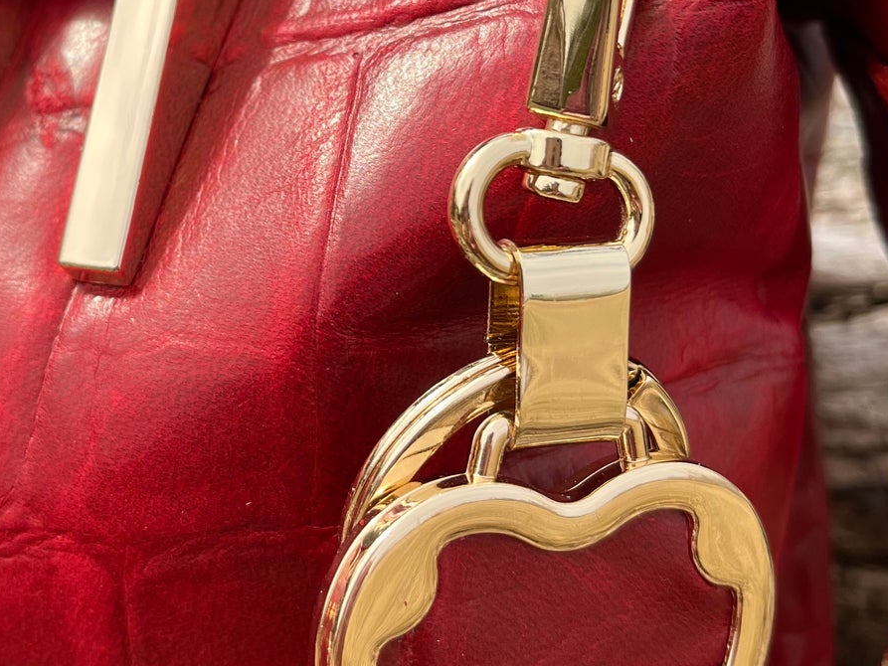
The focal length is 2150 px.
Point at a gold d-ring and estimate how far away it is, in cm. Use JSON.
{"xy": [539, 162], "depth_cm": 20.7}
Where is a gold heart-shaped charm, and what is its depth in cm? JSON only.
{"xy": [409, 593], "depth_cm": 20.6}
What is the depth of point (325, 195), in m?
0.22
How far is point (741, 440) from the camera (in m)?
0.24
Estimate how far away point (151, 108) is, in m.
0.23
